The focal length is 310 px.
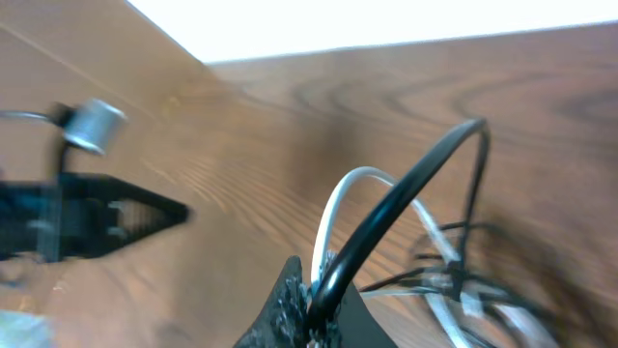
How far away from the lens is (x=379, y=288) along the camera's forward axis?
1.087ft

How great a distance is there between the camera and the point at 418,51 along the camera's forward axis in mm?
449

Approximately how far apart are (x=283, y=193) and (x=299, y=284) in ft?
1.346

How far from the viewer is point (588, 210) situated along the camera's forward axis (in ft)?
0.849

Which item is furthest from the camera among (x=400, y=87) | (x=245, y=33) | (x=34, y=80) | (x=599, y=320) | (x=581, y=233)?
(x=34, y=80)

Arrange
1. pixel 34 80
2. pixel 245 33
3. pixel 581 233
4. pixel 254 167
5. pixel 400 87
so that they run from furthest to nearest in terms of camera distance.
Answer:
1. pixel 34 80
2. pixel 245 33
3. pixel 254 167
4. pixel 400 87
5. pixel 581 233

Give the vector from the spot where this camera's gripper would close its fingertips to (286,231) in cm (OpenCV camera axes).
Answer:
(-2.8, 4.8, 34.9)

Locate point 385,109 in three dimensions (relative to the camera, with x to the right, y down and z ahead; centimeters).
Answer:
(11.1, -8.8, 43.7)

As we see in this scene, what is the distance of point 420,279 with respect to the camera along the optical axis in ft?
1.017

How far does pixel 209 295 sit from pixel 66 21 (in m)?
0.743

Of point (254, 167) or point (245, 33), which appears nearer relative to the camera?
point (254, 167)

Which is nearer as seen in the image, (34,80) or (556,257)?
(556,257)

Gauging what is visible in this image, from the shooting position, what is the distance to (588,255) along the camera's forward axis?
0.808ft

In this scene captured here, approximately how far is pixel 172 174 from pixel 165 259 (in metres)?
0.217

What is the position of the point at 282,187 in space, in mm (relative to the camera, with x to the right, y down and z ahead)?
(-37, 23, 490)

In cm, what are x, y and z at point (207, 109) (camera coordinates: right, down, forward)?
(-24.5, -15.6, 77.7)

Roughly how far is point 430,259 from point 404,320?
2.54 inches

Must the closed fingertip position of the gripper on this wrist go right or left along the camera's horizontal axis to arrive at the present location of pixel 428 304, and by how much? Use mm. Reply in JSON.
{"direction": "right", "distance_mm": 117}

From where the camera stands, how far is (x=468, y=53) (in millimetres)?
396

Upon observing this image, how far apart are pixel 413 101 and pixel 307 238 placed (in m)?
0.230

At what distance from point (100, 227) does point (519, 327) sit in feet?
1.130

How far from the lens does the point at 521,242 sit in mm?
276

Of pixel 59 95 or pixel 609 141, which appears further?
pixel 59 95

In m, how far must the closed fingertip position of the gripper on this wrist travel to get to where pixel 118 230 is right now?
0.222

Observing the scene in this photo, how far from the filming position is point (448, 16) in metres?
0.400

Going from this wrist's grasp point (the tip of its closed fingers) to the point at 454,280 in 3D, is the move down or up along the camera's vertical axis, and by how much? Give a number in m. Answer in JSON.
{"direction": "down", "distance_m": 0.066}

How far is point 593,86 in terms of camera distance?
298mm
